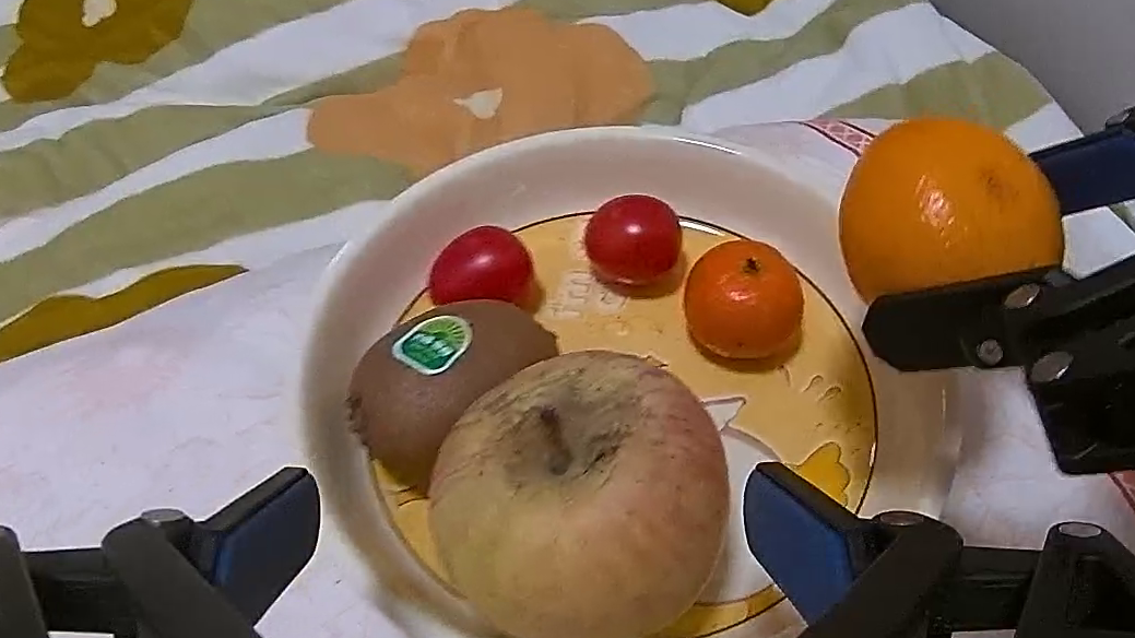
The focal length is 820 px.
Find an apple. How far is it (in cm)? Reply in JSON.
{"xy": [579, 489], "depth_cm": 16.8}
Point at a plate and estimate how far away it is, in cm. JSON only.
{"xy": [864, 430], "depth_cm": 23.7}
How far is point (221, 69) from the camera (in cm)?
69.5
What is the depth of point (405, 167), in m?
0.612
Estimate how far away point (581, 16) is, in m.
0.698
